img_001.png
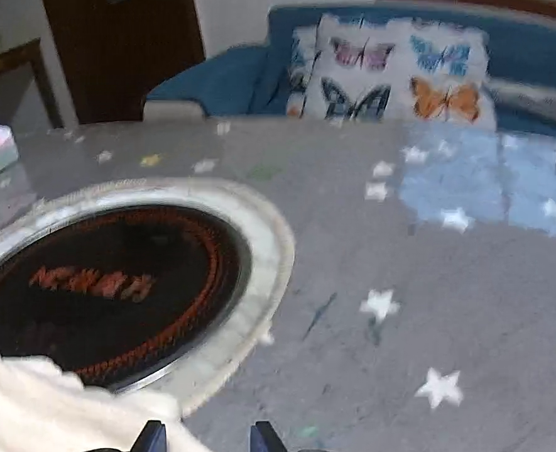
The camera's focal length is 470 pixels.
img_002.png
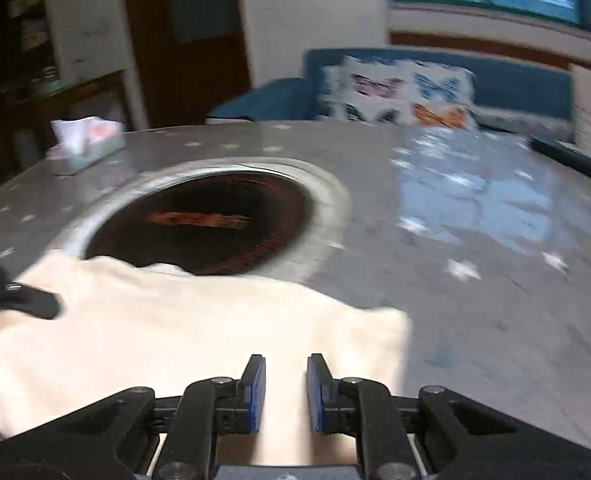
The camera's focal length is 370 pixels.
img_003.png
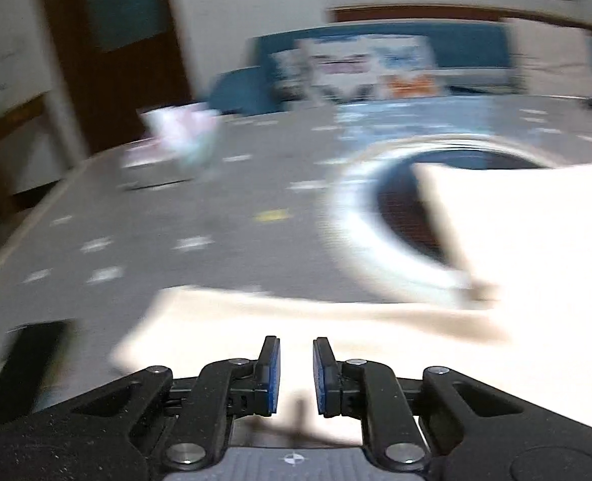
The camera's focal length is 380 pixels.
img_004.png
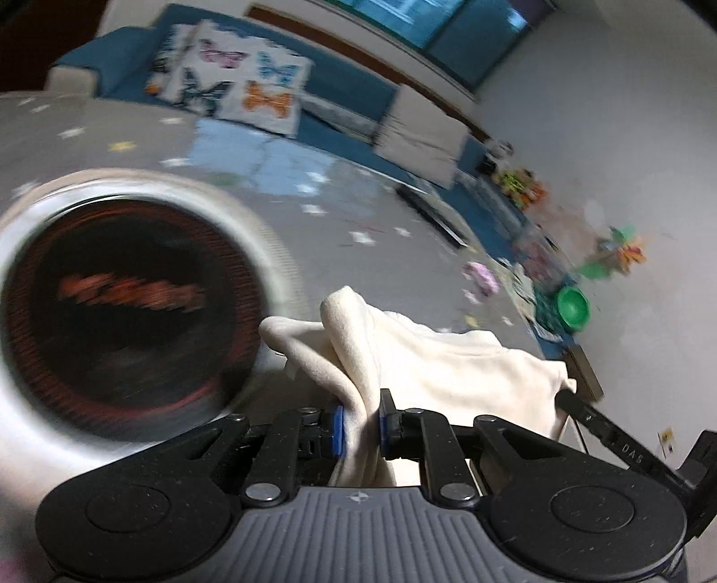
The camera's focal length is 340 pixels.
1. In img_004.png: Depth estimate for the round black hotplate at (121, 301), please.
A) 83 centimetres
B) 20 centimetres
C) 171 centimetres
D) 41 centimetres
B
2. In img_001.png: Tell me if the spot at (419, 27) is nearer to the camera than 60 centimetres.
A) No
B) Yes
A
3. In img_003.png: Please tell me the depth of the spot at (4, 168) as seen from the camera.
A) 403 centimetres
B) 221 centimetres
B
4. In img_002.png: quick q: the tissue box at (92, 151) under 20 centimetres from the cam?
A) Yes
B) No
B
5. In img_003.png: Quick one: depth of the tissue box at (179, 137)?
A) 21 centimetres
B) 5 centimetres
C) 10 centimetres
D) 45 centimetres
D
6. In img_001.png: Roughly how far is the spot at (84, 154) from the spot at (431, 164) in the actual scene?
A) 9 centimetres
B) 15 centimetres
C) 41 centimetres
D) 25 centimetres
C
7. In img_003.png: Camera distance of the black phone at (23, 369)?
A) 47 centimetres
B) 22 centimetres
B
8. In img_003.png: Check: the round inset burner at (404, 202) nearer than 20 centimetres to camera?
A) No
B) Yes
A
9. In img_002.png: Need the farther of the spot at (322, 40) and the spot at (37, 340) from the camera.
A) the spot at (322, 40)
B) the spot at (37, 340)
A
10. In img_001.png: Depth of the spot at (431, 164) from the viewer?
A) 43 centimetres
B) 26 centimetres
A
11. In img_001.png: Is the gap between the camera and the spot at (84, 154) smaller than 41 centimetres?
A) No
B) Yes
A
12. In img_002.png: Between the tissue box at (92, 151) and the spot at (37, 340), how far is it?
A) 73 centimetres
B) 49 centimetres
B
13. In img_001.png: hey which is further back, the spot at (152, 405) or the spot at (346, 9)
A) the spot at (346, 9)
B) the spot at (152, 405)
A
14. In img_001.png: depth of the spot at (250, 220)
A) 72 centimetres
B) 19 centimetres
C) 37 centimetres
C
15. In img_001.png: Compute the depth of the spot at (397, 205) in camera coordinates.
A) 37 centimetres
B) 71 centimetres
A
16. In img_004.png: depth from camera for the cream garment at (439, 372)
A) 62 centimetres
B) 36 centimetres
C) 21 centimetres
C
